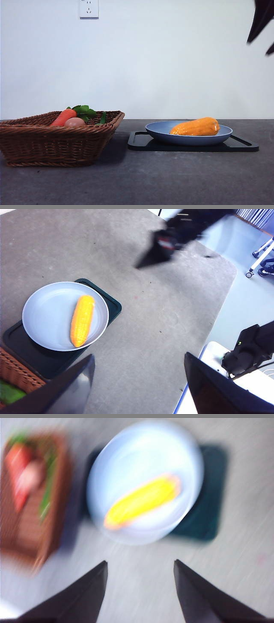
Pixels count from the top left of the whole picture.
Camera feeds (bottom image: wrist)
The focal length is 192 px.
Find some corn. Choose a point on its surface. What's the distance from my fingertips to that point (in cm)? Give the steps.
Where the fingertips would meet: at (141, 566), depth ≈ 12.3 cm
Corn: at (142, 500), depth ≈ 28.3 cm
Forward = object depth - fingertip depth = 28.3 - 12.3 = 16.0 cm
Right of the fingertips ≈ 0.2 cm
Down from the fingertips ≈ -5.8 cm
Straight-line distance = sqrt(forward^2 + right^2 + down^2) = sqrt(16.0^2 + 0.2^2 + (-5.8)^2) = 17.0 cm
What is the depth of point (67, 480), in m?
0.402
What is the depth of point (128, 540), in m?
0.340
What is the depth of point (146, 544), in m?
0.326
